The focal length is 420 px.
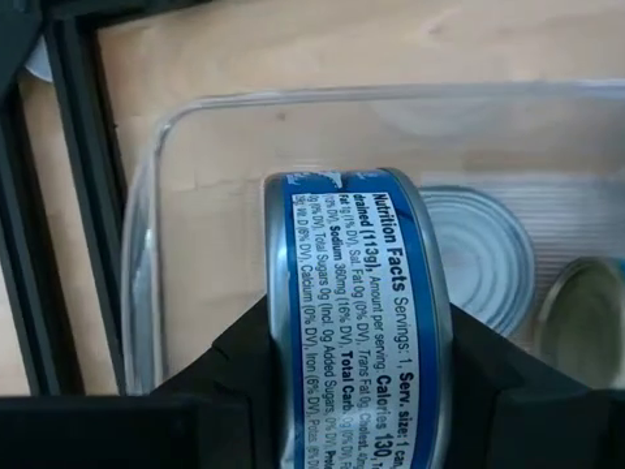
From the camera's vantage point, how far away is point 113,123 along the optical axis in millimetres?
226

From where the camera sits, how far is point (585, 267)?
189mm

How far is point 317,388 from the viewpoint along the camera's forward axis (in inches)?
2.90

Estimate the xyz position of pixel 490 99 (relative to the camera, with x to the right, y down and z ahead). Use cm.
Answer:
(9.1, -6.9, 21.8)

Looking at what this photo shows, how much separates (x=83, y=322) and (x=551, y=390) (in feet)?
0.791

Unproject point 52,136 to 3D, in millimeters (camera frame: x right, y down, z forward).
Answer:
(-142, -54, 225)

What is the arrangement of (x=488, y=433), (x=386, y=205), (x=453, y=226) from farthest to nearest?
1. (x=453, y=226)
2. (x=386, y=205)
3. (x=488, y=433)

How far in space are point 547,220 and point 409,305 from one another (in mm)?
181

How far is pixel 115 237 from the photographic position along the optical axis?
22.2 cm

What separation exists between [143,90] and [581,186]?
23.6cm

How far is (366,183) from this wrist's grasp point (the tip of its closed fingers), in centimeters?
3.5

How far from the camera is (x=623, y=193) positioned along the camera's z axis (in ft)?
0.722

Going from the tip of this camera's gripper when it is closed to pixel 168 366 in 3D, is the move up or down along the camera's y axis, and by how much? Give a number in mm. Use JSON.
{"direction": "down", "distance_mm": 56}

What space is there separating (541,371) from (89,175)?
0.222 metres

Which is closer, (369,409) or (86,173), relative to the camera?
(369,409)

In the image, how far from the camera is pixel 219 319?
0.236m

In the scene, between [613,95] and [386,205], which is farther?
[613,95]

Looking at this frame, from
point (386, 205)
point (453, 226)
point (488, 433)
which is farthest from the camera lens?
point (453, 226)

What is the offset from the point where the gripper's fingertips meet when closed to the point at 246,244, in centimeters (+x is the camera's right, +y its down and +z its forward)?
(-4.3, -1.5, 12.2)

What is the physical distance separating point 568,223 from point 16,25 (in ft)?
0.980

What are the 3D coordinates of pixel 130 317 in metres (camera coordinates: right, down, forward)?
(-0.100, 0.046, 0.228)

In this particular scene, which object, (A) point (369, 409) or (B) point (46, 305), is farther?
(B) point (46, 305)

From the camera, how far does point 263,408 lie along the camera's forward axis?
2.83 inches

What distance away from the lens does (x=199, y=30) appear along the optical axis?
0.221 metres

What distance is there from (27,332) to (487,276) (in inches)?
9.40

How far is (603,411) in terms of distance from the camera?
42 mm

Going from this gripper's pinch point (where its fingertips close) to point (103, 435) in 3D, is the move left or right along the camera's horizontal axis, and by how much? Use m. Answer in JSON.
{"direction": "left", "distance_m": 0.025}
